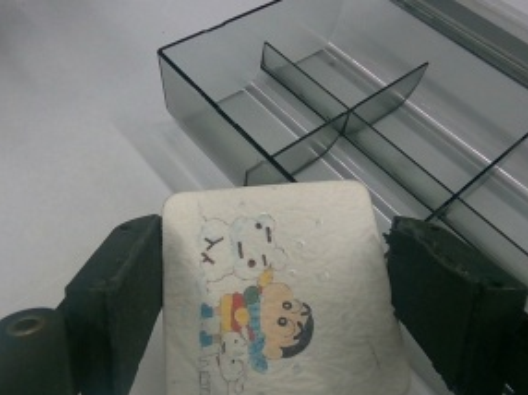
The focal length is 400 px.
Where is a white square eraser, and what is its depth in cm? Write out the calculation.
Location: (283, 340)
Opposite edges: (165, 308), (388, 288)
Size in pixels = √((388 - 165)² + (308 - 288)²) = 224 px
True size ≈ 4.9 cm
Distance = focal length · true size / size in pixels = 400 · 4.9 / 224 = 8.8 cm
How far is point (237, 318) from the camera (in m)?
0.087
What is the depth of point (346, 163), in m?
0.197
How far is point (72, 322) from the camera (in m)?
0.066
